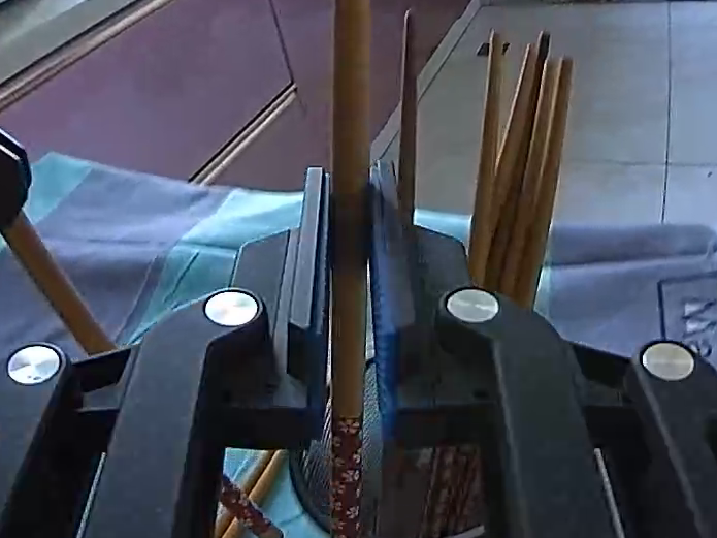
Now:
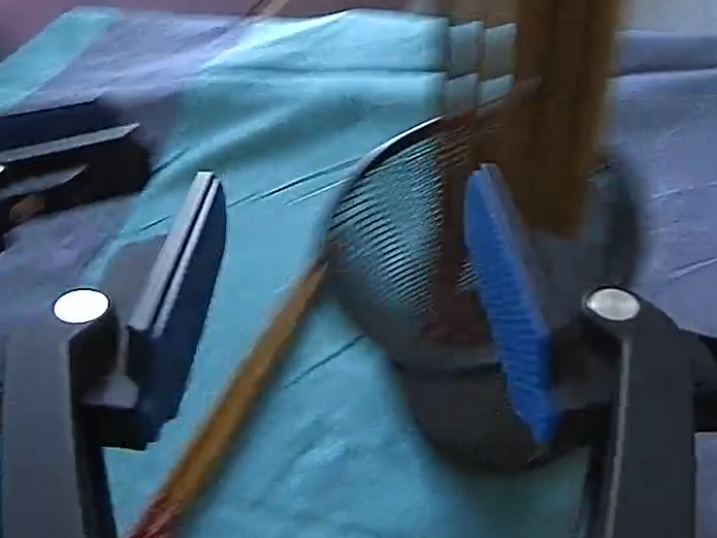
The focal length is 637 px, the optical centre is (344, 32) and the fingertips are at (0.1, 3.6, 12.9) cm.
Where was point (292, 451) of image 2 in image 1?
out of view
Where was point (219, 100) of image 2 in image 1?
[200, 273]
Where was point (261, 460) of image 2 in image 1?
out of view
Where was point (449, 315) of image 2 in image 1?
[400, 519]
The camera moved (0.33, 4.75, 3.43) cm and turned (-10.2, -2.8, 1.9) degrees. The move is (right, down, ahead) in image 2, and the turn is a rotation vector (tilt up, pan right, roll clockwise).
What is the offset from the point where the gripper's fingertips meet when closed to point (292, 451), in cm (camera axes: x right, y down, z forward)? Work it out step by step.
Same point in image 1: out of view, so can't triangulate
Depth ≈ 20.0 cm
Right of the camera ≈ -2.0 cm
Down from the camera ≈ 15.6 cm
Offset = (right, down, depth) - fingertips = (-2.0, 15.6, 20.0) - (0.1, 3.6, 12.9) = (-2.1, 12.0, 7.1) cm
Is that point where the fingertips would close? no
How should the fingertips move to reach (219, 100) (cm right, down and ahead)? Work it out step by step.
Same point in image 1: (200, 273)
Lens distortion: too large to triangulate
Depth ≈ 38.4 cm
Right of the camera ≈ -7.7 cm
Down from the camera ≈ 4.2 cm
Offset = (right, down, depth) - fingertips = (-7.7, 4.2, 38.4) - (0.1, 3.6, 12.9) = (-7.8, 0.6, 25.5) cm
Is that point where the fingertips would close? no
